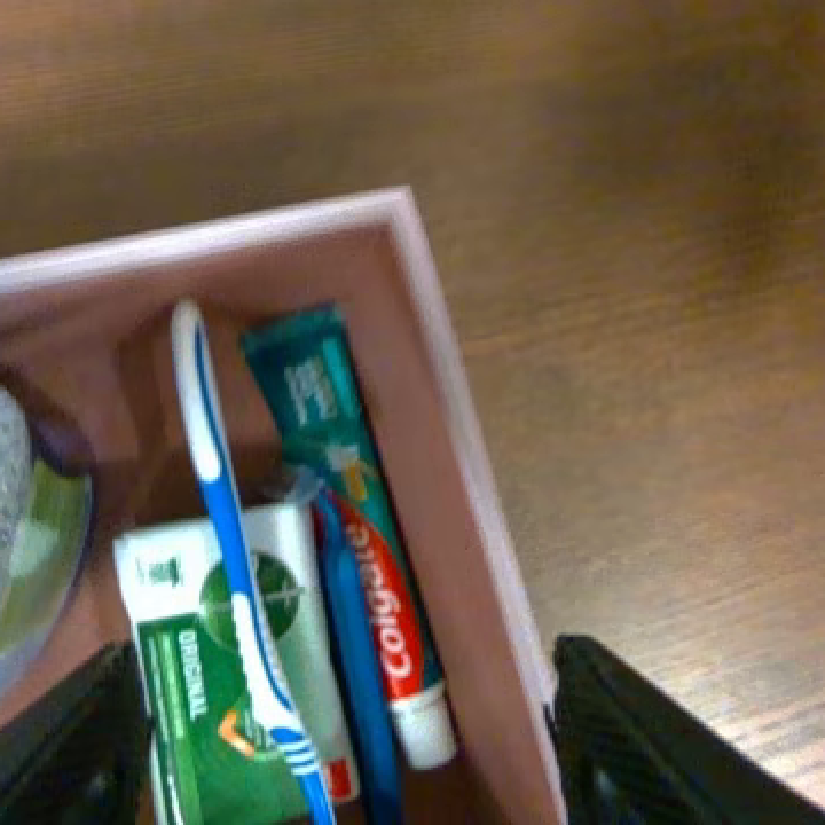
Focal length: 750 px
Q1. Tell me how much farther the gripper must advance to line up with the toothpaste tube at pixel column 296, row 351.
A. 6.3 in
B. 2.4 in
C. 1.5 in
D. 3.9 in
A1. A

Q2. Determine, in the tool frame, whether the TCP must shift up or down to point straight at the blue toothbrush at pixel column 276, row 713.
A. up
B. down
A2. B

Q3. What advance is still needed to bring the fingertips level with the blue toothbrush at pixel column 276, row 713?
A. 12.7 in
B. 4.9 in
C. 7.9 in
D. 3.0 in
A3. D

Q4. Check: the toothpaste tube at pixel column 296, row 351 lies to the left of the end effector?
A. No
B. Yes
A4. B

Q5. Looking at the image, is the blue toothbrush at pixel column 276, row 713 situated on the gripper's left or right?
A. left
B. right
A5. A

